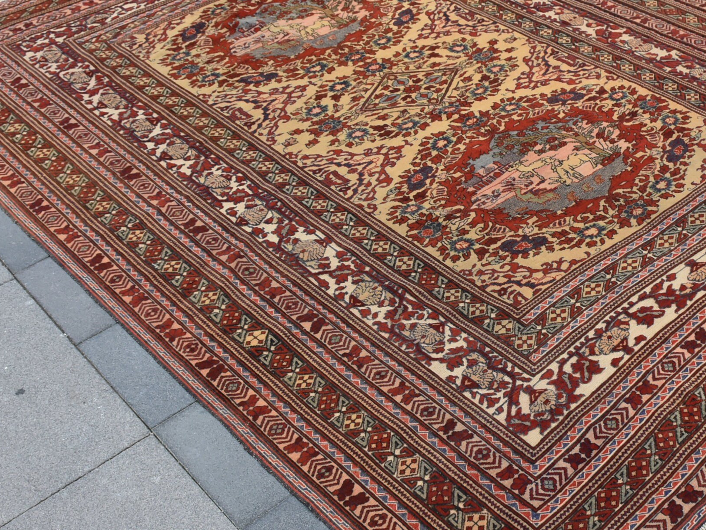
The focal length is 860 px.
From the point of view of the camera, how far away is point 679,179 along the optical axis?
3.43 meters

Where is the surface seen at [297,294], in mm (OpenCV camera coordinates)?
(-201, 110, 3271)

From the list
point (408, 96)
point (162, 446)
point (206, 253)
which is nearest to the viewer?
point (162, 446)

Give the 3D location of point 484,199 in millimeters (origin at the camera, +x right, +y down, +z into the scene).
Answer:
(538, -267, 3508)

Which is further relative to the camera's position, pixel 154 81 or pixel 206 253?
pixel 154 81

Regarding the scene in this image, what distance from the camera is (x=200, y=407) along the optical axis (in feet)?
9.69

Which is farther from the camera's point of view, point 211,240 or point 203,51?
point 203,51

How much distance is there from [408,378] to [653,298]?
0.92 m

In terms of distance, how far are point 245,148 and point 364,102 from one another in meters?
0.62

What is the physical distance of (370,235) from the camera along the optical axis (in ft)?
11.3

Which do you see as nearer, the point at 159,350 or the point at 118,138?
the point at 159,350

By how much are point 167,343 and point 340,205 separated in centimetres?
91

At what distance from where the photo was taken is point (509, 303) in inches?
120

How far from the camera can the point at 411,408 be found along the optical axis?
2808 mm

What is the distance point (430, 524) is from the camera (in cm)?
249

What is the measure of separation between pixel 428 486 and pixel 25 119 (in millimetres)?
2838

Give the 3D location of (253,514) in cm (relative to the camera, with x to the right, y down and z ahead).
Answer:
(-29, 74, 261)

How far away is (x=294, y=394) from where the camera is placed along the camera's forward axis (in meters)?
2.92

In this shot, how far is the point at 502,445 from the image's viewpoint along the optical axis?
2651 millimetres

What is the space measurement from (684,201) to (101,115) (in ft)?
8.95

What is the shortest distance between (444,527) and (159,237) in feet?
5.76

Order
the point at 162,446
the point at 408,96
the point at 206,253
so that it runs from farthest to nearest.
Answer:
the point at 408,96
the point at 206,253
the point at 162,446

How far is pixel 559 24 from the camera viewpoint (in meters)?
4.47
